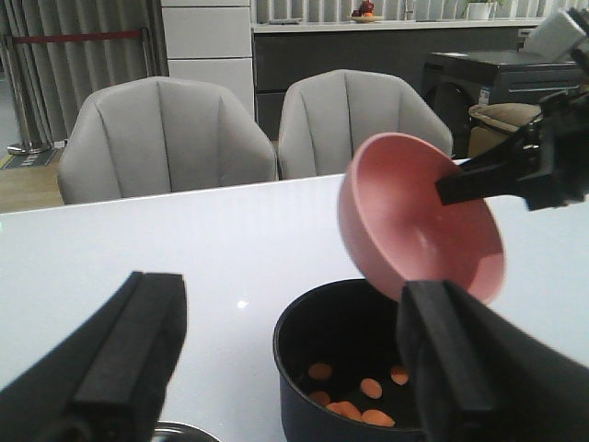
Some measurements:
- What's the camera's distance to the spot at (x=238, y=283)?
A. 114 cm
B. 59 cm
- B. 59 cm
- Which has the larger distance to the camera, the spot at (x=158, y=106) or the spot at (x=404, y=166)?
A. the spot at (x=158, y=106)
B. the spot at (x=404, y=166)
- A. the spot at (x=158, y=106)
- Kindly provide the distance between the spot at (x=404, y=166) and the spot at (x=237, y=248).
A. 126 cm
B. 70 cm
C. 38 cm
- C. 38 cm
- Check whether the distance from the camera to the spot at (x=317, y=331) is below 100 cm.
A. No
B. Yes
- B. Yes
- Let me know the depth of the spot at (x=479, y=284).
A. 31 cm
B. 94 cm
C. 45 cm
D. 65 cm
- A. 31 cm
- distance camera the spot at (x=237, y=248)
A. 241 cm
B. 128 cm
C. 68 cm
D. 452 cm
- C. 68 cm
- The spot at (x=552, y=359) — depth?
A. 7 cm
B. 13 cm
- A. 7 cm
